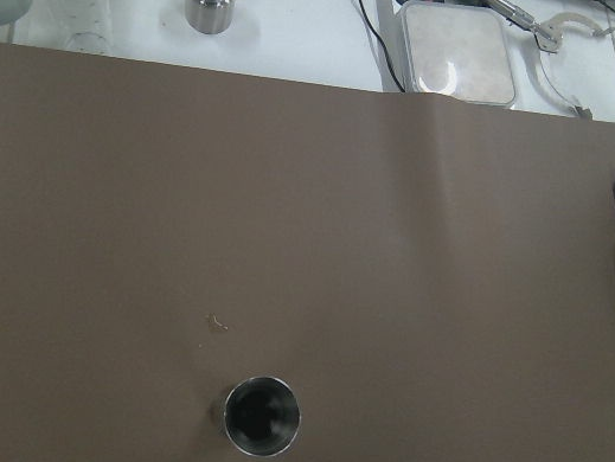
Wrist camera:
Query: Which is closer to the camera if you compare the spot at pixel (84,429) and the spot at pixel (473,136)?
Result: spot at pixel (84,429)
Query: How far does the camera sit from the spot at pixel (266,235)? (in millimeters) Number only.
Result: 488
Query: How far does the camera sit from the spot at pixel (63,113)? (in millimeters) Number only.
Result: 477
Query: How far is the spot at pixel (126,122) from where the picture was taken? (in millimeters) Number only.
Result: 489
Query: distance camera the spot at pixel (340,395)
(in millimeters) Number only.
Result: 459
